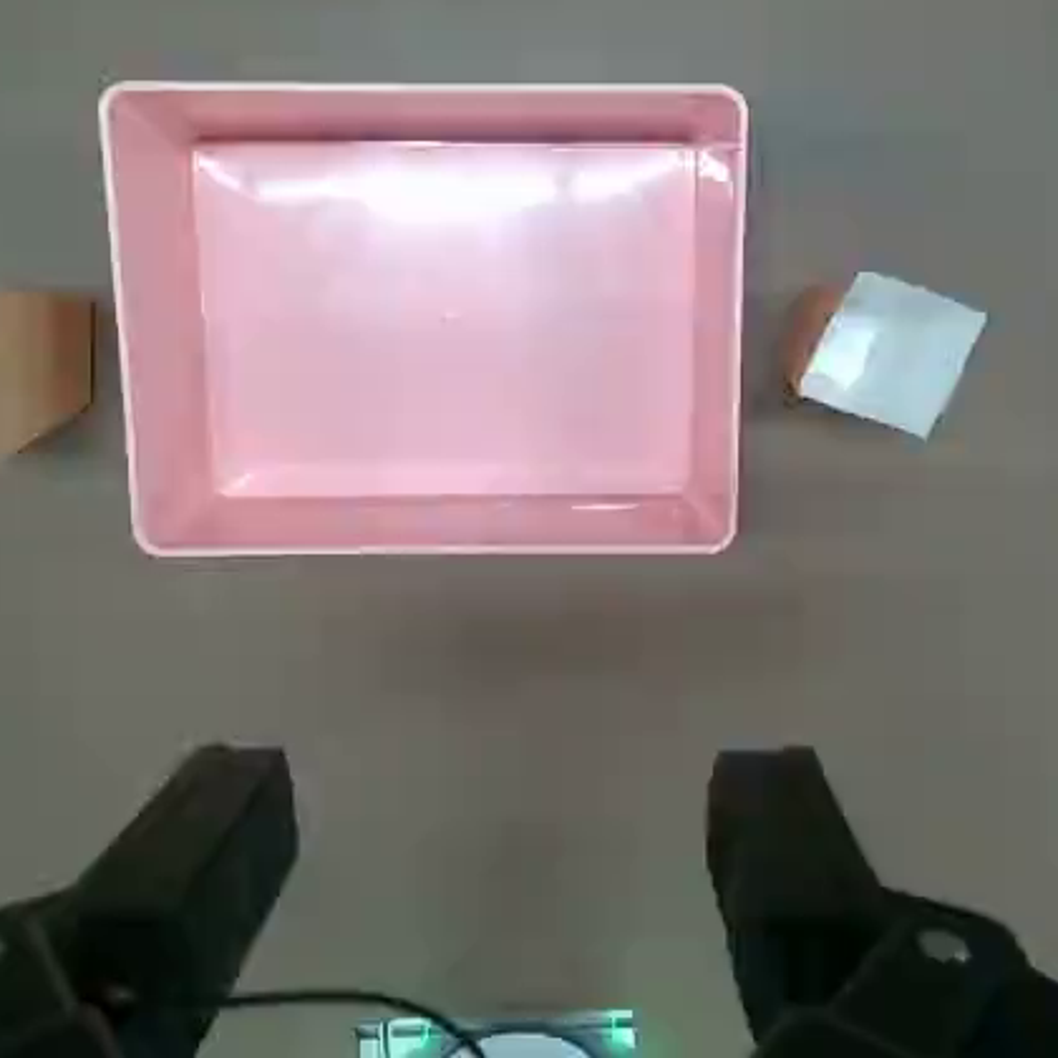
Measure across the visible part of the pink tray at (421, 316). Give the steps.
Real size ≈ 24.1 cm
Edge pixels: (424, 86), (424, 552)
Size in the image = 552 - 86 = 466 px
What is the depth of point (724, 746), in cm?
65.4
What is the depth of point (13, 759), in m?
0.643
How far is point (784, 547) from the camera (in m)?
0.631
